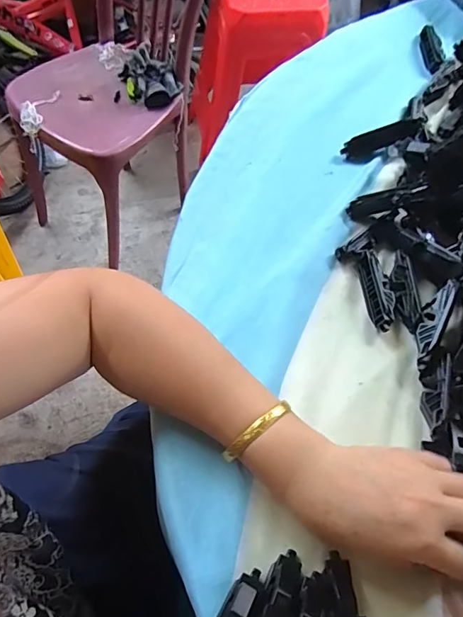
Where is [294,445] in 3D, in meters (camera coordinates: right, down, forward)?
(0.040, 0.088, 0.274)

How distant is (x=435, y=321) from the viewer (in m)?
0.377

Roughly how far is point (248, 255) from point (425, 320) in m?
0.161

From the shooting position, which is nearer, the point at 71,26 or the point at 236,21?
the point at 236,21

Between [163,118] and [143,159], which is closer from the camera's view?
[163,118]

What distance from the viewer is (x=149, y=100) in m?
1.210

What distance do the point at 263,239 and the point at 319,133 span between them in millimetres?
171

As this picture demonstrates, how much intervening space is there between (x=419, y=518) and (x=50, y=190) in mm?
1718

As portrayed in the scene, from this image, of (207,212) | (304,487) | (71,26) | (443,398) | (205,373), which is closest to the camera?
(304,487)

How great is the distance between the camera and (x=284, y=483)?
0.266 meters

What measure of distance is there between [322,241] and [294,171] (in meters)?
0.097

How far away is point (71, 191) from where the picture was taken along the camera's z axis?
1661 mm

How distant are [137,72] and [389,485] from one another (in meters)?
1.219

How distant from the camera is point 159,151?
1807 mm

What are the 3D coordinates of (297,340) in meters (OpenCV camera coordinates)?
(0.054, 0.029, 0.377)

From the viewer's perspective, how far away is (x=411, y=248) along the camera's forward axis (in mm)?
420

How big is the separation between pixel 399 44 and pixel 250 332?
18.35 inches

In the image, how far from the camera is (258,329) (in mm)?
380

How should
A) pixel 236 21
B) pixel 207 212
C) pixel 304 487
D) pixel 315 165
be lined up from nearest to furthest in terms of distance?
pixel 304 487
pixel 207 212
pixel 315 165
pixel 236 21

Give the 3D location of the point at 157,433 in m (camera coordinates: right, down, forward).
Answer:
(-0.057, 0.097, 0.322)

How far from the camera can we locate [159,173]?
1.760m

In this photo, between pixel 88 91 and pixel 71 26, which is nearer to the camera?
pixel 88 91

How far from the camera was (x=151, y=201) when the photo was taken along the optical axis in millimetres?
1677
